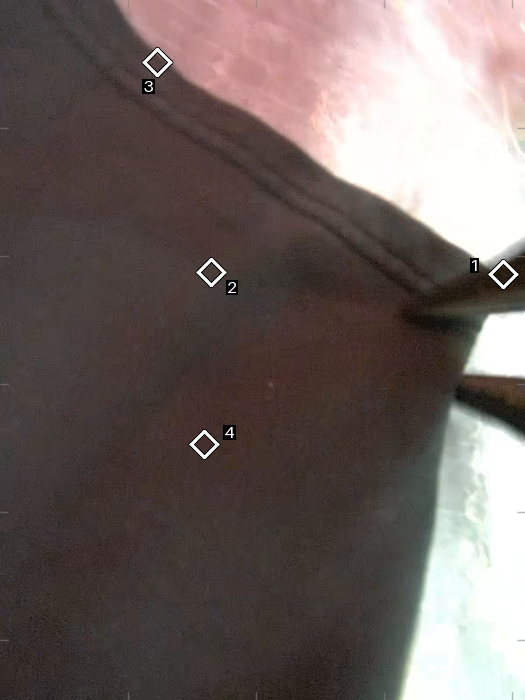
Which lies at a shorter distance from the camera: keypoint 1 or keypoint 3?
keypoint 1
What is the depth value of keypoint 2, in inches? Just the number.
3.3
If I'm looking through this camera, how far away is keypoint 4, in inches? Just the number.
2.8
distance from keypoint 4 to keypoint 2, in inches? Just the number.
1.9
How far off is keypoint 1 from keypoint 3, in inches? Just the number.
4.8
